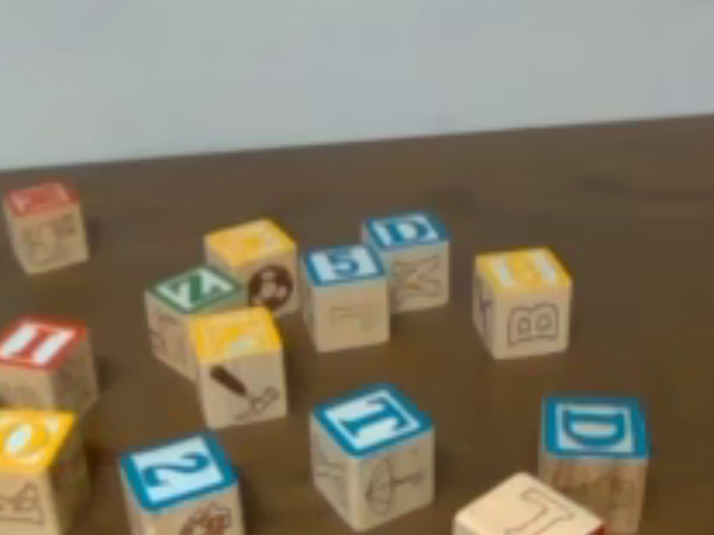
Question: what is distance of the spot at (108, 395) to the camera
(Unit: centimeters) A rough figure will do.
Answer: 42

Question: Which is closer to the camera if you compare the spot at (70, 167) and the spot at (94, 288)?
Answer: spot at (94, 288)

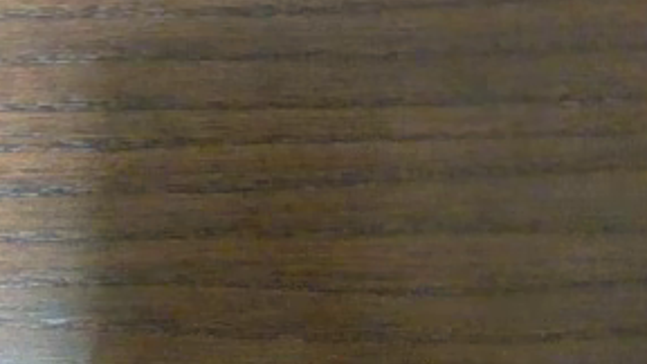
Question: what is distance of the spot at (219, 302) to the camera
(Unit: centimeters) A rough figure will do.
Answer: 10

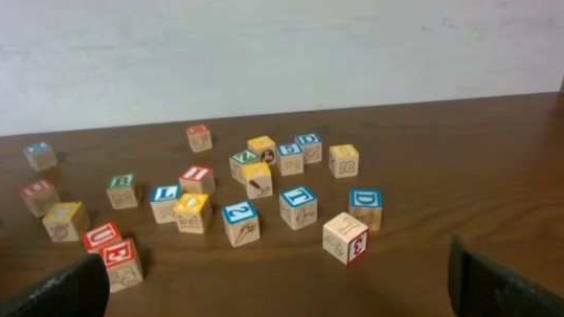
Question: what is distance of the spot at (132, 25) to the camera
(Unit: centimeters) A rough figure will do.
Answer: 53

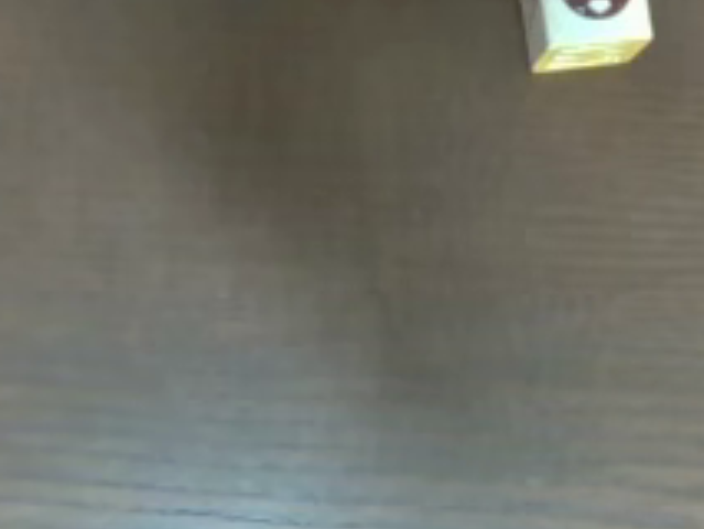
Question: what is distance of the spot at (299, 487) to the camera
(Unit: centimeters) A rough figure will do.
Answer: 31

